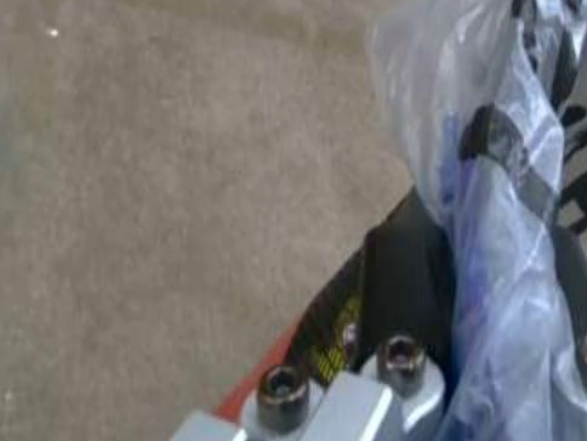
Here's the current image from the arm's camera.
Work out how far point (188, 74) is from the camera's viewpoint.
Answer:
The z-distance from the camera to point (188, 74) is 0.703 m.
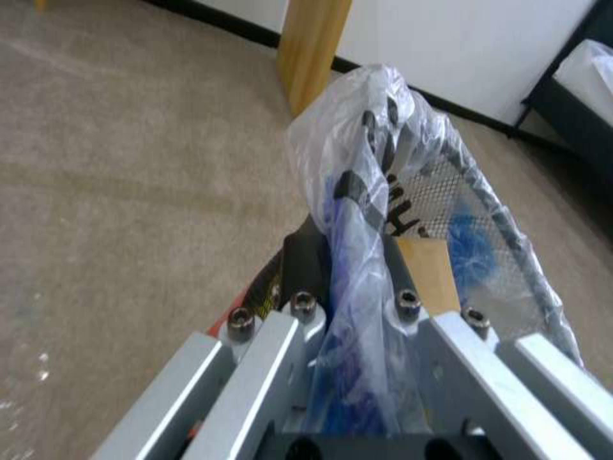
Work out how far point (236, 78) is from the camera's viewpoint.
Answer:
The z-distance from the camera to point (236, 78) is 1.040 m.
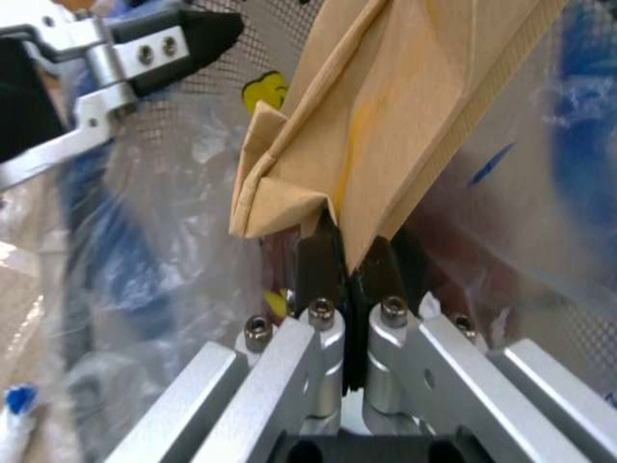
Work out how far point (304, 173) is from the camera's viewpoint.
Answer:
The z-distance from the camera to point (304, 173) is 0.143 m.
